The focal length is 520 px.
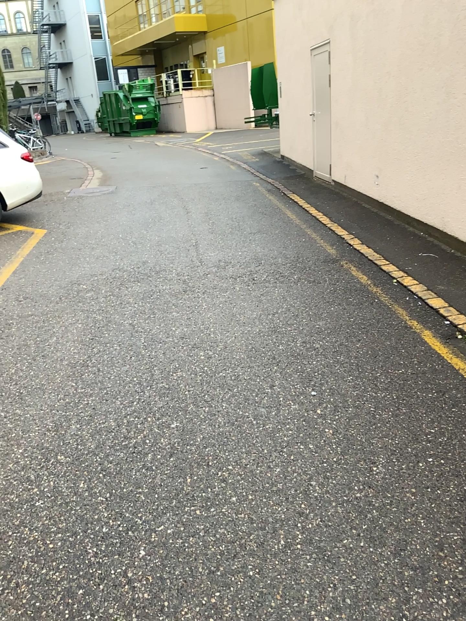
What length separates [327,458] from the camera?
2344mm

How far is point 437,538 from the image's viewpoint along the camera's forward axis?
6.24 ft

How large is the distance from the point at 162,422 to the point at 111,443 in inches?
11.1

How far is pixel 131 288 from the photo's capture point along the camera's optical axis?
4445 mm

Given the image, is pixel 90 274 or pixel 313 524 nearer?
pixel 313 524

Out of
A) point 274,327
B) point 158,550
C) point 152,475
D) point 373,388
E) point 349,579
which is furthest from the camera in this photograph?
point 274,327

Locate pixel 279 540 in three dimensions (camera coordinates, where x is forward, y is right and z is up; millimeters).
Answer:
(1921, 176, -883)

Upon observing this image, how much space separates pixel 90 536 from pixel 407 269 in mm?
3532

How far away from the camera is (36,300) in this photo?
4.27 metres

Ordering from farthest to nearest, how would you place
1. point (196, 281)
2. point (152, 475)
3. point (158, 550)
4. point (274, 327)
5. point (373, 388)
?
point (196, 281), point (274, 327), point (373, 388), point (152, 475), point (158, 550)

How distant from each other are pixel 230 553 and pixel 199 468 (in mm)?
493

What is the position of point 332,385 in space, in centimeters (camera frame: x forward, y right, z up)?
(293, 57, -47)

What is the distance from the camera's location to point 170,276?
4.68 m

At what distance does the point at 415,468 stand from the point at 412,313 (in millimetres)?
1742

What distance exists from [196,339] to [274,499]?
1569 mm

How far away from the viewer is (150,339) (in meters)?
3.56

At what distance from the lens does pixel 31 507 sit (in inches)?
84.6

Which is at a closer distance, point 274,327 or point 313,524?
point 313,524

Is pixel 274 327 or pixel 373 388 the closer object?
pixel 373 388

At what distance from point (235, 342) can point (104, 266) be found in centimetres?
202

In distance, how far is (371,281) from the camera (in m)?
4.39

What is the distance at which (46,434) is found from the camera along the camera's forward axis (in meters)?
2.62

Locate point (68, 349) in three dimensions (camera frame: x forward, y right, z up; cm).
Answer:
(347, -110, -31)
